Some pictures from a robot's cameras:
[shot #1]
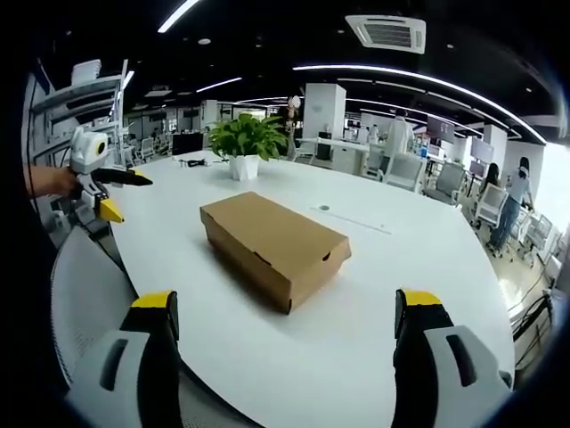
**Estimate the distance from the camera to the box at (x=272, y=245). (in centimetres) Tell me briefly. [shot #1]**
30.2 centimeters from the camera.

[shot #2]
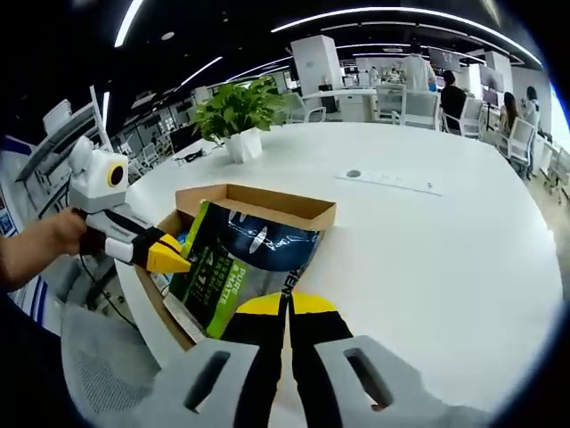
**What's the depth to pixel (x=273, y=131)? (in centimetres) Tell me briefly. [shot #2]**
About 106.0 centimeters from the camera.

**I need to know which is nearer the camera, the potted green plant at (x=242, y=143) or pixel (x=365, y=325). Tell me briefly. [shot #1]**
The closer one is pixel (x=365, y=325).

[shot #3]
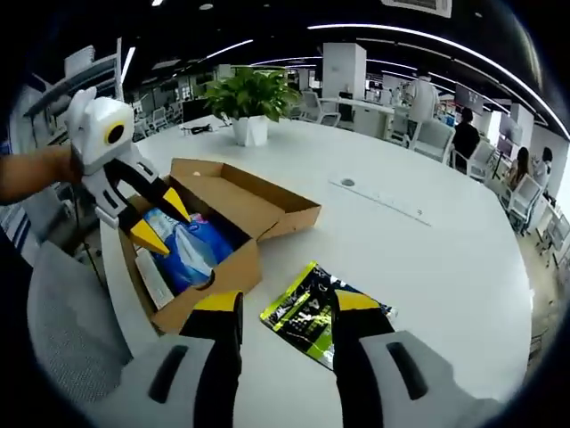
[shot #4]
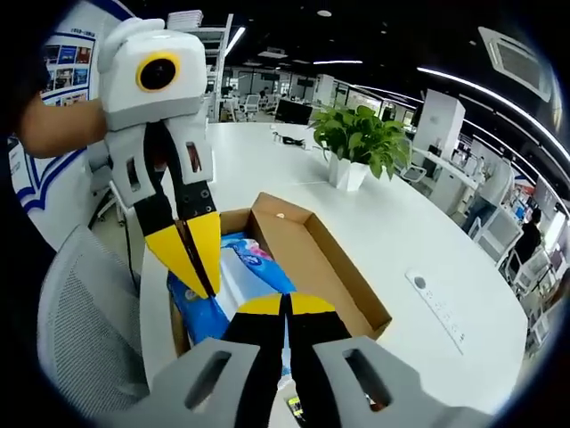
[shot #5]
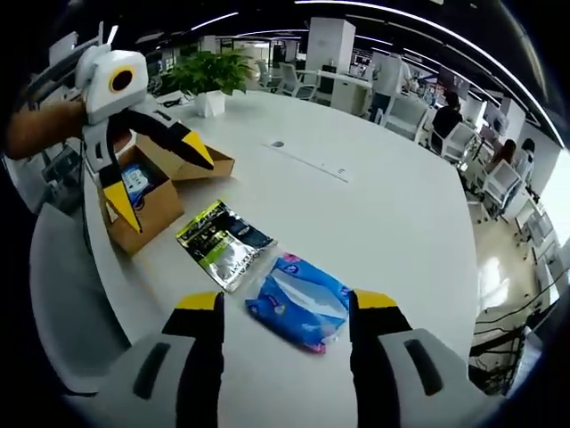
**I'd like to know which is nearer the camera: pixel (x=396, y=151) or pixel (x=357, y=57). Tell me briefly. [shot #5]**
Pixel (x=396, y=151).

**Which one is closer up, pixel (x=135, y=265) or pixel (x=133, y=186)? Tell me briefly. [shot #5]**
Pixel (x=135, y=265) sits closer.

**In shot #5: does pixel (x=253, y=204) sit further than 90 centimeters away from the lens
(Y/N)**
N

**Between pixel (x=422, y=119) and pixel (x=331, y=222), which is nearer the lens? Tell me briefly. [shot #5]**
Pixel (x=331, y=222), it seems.

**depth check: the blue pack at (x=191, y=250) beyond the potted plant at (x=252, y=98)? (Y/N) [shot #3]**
N

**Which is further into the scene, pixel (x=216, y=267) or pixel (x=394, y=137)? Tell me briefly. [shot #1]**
Looks like pixel (x=394, y=137).

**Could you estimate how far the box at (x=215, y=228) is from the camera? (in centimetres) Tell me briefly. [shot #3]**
That's 25.0 centimeters.

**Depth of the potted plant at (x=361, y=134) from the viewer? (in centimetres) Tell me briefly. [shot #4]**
About 49.6 centimeters from the camera.

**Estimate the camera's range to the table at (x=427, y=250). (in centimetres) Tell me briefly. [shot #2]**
The depth is 24.6 centimeters.

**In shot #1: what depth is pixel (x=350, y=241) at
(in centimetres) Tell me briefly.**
Roughly 48.2 centimeters from the viewpoint.

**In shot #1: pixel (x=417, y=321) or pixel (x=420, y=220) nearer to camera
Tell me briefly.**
Pretty sure it's pixel (x=417, y=321).

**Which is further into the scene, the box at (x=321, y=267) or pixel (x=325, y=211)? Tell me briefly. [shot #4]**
The farther one is pixel (x=325, y=211).

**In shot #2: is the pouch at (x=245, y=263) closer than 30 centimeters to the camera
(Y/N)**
Y

